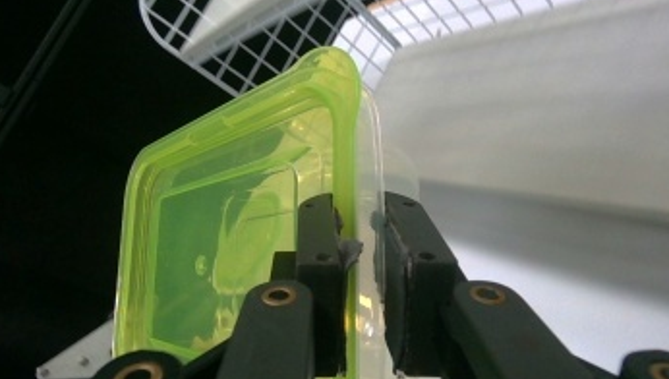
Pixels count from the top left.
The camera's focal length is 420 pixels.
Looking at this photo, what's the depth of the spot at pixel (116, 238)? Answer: 116.6 centimeters.
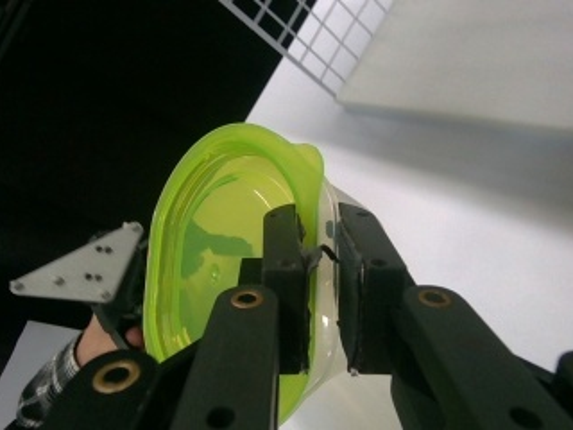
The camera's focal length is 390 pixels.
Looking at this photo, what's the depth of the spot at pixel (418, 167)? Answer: 27.3 centimeters.
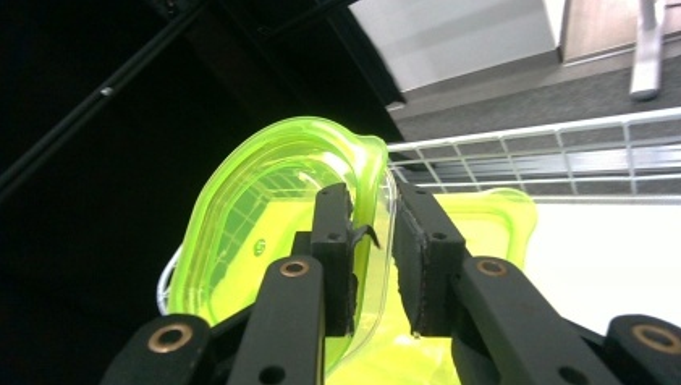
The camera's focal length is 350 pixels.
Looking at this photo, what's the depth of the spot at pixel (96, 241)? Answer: 101.2 centimeters.
